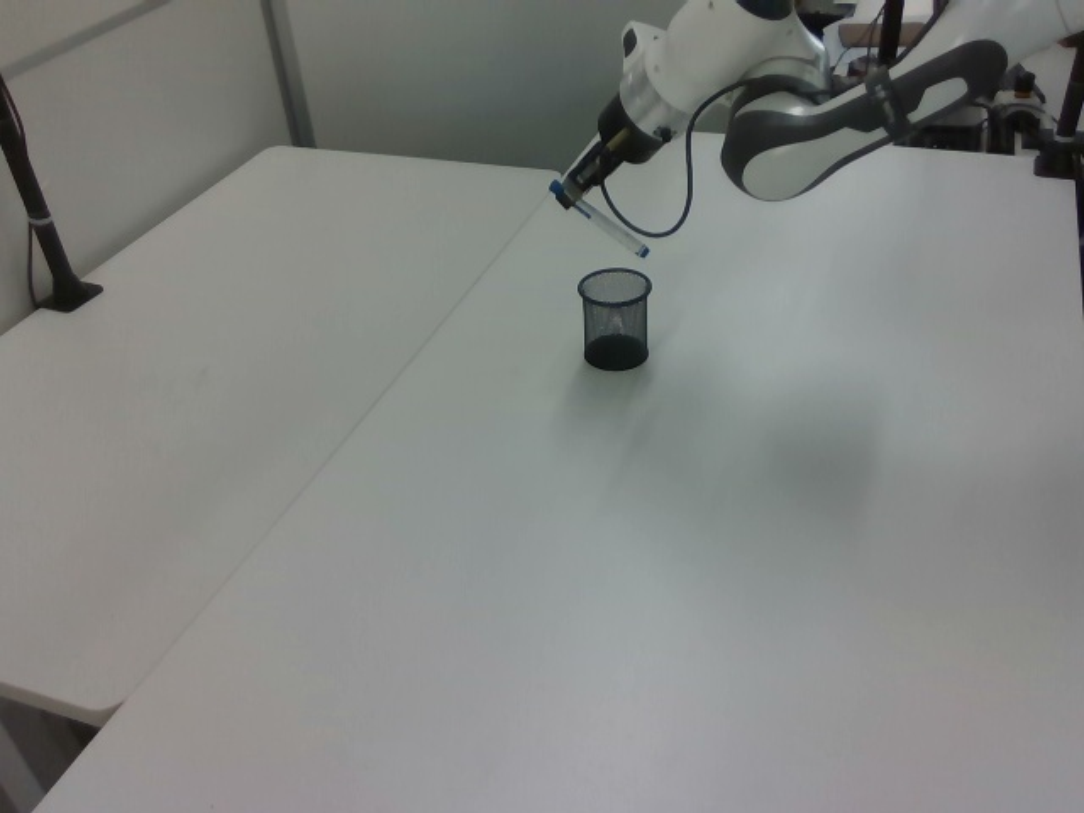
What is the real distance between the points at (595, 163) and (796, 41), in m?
0.250
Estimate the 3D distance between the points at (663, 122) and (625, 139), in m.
0.054
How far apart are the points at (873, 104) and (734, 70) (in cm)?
14.0
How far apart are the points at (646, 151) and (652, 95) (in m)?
0.082
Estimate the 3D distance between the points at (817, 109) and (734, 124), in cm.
8.1
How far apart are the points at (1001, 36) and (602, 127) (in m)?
0.401
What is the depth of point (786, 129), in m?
0.946
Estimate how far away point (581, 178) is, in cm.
112.5
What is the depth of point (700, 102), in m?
1.027
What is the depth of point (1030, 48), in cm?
88.8
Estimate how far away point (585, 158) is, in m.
1.159
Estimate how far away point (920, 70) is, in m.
0.890
